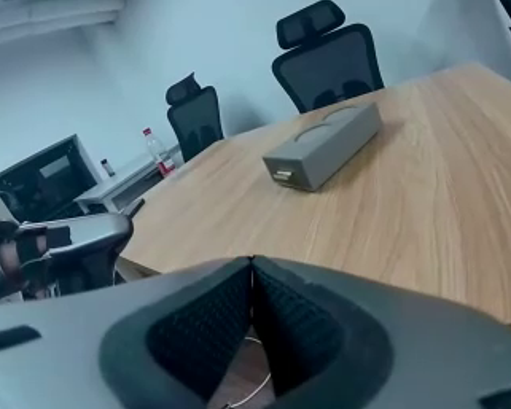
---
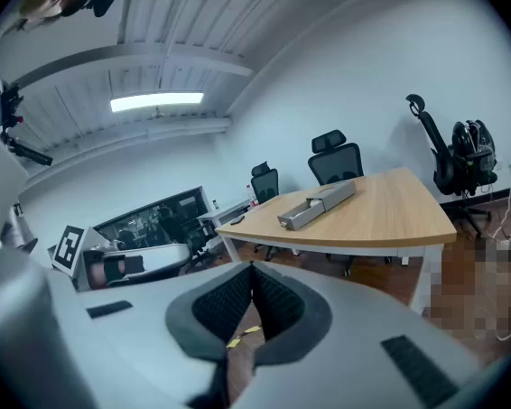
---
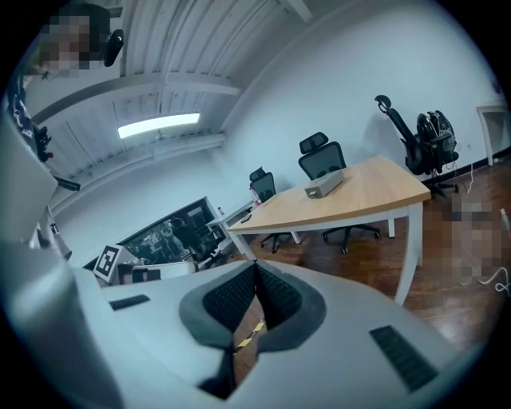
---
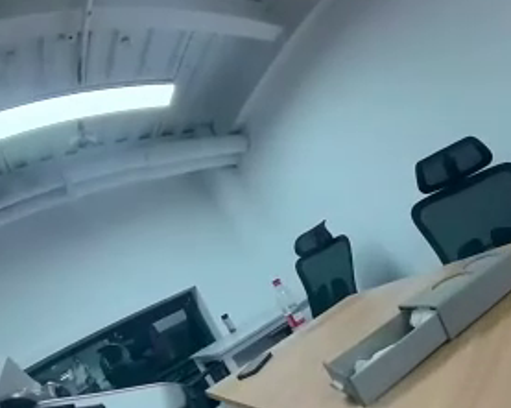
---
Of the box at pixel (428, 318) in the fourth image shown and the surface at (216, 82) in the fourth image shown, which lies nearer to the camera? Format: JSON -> {"estimate": "box at pixel (428, 318) in the fourth image shown"}
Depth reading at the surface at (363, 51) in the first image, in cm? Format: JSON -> {"estimate_cm": 94.9}
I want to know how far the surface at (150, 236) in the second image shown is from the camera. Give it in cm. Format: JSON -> {"estimate_cm": 244.7}
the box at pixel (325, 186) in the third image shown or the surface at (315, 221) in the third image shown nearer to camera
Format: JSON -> {"estimate": "surface at (315, 221) in the third image shown"}
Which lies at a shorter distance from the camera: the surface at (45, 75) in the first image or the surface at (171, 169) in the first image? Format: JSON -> {"estimate": "surface at (171, 169) in the first image"}
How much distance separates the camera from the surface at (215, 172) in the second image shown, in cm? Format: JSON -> {"estimate_cm": 315.3}
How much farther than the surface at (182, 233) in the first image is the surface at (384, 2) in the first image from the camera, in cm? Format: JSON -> {"estimate_cm": 47.8}
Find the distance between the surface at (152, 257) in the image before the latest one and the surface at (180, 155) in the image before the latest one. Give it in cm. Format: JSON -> {"estimate_cm": 264.3}
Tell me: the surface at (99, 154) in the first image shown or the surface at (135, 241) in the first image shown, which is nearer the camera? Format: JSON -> {"estimate": "surface at (135, 241) in the first image shown"}
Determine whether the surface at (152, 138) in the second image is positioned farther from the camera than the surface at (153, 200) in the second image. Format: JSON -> {"estimate": false}
